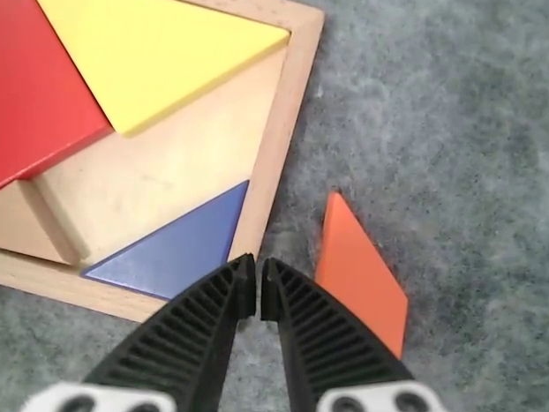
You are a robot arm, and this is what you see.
### From where this photo was taken, how far away is the spot at [95, 249]?
About 15.1 centimeters.

### Estimate the distance between the camera and the orange parallelogram at [359, 267].
About 14.3 centimeters.

### Compute the depth of the smaller violet-blue triangle at [174, 249] in camera coordinates.
About 14.3 centimeters.

### What distance separates the spot at [215, 219] from the smaller violet-blue triangle at [174, 249]?
About 1.8 centimeters.

